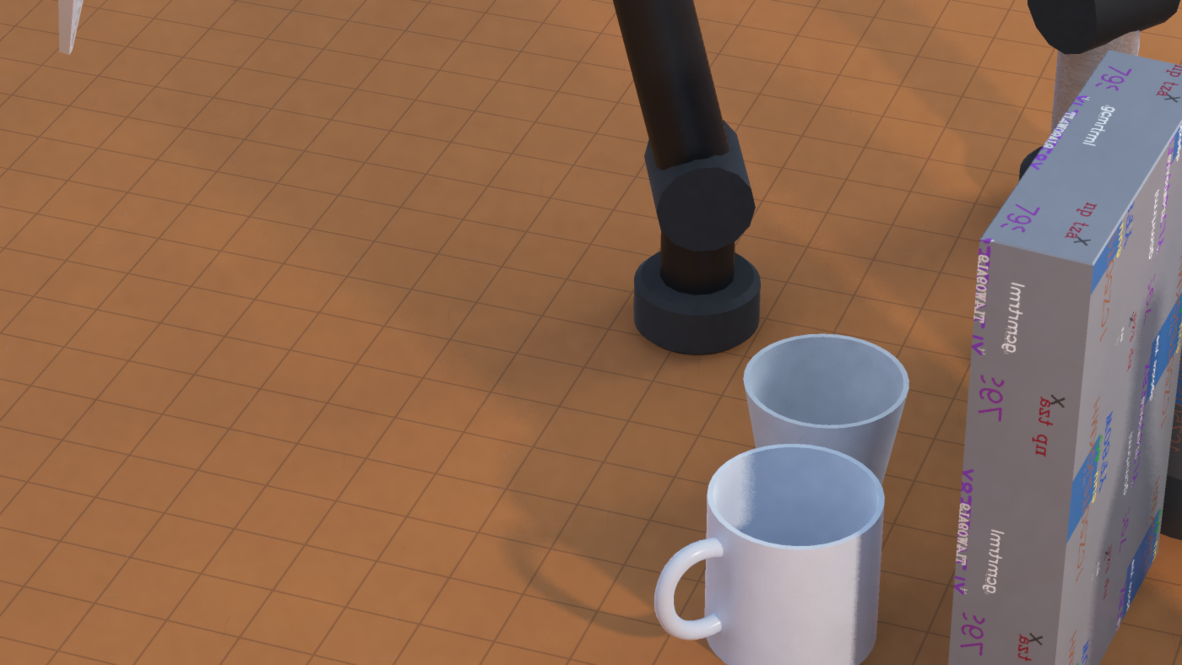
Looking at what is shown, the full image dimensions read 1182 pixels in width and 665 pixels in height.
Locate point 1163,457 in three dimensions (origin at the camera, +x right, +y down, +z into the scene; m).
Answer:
(0.304, 0.066, 1.814)

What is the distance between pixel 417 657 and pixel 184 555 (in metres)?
0.157

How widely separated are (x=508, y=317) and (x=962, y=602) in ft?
1.511

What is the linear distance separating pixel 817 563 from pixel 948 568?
0.147 meters

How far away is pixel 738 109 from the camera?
226.1 cm

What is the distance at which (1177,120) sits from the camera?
1655 millimetres

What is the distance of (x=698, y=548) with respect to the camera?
1.742m

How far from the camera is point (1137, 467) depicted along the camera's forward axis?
5.757 feet

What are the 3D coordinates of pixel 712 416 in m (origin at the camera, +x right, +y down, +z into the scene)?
(0.070, 0.048, 1.971)

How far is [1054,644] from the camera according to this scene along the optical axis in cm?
167.3

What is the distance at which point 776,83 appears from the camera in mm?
2288

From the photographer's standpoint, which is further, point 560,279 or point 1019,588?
point 560,279

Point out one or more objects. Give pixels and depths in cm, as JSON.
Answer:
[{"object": "mug", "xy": [785, 582], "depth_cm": 173.6}]

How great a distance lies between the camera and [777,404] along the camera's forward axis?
1904 mm

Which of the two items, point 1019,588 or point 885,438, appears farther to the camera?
point 885,438

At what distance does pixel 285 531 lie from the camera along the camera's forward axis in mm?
1881

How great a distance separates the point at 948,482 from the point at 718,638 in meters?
0.204
